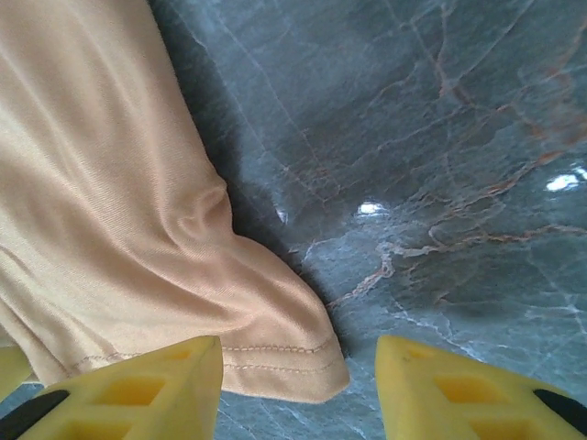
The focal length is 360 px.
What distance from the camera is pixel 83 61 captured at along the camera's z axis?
89 mm

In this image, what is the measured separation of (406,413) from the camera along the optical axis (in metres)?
0.069

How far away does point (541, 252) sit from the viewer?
0.268 feet

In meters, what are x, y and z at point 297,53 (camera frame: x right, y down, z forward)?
(0.000, -0.035, 0.076)

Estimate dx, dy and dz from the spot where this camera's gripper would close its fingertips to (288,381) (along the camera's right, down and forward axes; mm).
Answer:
(-3, 21, 29)

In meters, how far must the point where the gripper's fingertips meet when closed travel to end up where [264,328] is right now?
0.024

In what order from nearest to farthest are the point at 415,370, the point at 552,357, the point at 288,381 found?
1. the point at 415,370
2. the point at 552,357
3. the point at 288,381

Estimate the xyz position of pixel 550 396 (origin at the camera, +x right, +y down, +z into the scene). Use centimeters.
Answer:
(4.4, 3.1, 6.1)

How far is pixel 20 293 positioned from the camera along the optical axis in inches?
6.14

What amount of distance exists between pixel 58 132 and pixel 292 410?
0.134m

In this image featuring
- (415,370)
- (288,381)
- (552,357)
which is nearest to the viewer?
(415,370)

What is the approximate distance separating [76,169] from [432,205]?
0.099 m

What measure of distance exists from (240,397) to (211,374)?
8.7 cm

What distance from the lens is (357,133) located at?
0.266ft

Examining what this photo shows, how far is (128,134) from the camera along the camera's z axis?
9.4cm

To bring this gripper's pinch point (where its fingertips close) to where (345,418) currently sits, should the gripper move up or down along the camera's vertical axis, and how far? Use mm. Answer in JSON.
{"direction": "down", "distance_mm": 45}

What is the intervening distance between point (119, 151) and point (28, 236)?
0.060 metres

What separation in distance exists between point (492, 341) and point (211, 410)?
0.077 m

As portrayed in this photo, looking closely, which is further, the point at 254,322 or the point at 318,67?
the point at 254,322

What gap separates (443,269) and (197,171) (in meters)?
0.069

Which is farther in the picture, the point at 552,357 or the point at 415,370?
the point at 552,357

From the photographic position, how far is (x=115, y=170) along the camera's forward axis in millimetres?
100

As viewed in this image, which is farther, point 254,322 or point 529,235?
point 254,322

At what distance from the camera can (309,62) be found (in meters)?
0.076

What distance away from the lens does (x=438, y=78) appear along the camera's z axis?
7.0 cm

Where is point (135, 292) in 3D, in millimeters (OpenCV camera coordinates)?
(-55, 26, 120)

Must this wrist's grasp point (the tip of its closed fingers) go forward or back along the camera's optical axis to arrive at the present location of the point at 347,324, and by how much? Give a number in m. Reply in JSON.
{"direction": "forward", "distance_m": 0.020}
